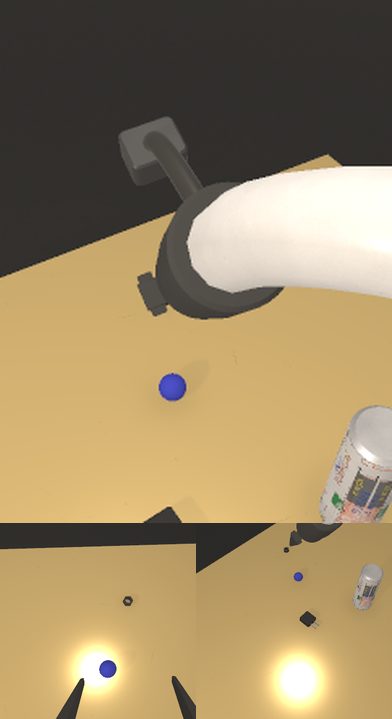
Which is closer to the camera if you compare the ball located at (108,669) and the nut located at (129,598)?
Options: the ball | the nut
Answer:
the ball
Work out how far the point at (150,714) is from the camera's viewpoint.
Options: 148 millimetres | 263 millimetres
Answer:
263 millimetres
Find the distance between the point at (161,703) and the camera.
Options: 152 millimetres | 86 millimetres | 268 millimetres
Answer:
268 millimetres
How far away does the point at (125,622) sit from the point where this was shot?
Options: 160 millimetres | 303 millimetres
Answer:
303 millimetres
Distance of the nut located at (129,598) relative to the point at (150,714)?
Options: 53 millimetres | 103 millimetres | 383 millimetres | 199 millimetres
Answer:
199 millimetres
Depth estimate for the point at (133,597), please.
Options: 316 millimetres | 535 millimetres
Answer:
316 millimetres
How far is the point at (45,615) from me, looking through this camera?
Options: 303 millimetres | 440 millimetres
Answer:
303 millimetres
What's the z-distance of the point at (182,662) from the camera?
Options: 286 millimetres | 518 millimetres | 938 millimetres | 158 millimetres
Answer:
286 millimetres
